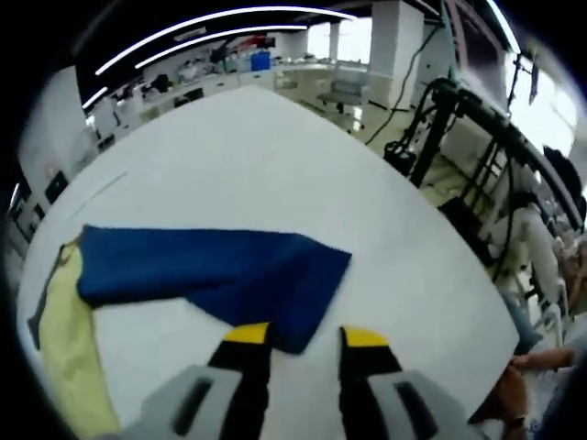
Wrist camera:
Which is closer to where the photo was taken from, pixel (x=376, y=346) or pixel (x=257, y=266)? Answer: Pixel (x=376, y=346).
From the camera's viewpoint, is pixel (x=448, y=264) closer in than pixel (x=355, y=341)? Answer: No.
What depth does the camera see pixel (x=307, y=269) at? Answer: Approx. 14.3 cm.
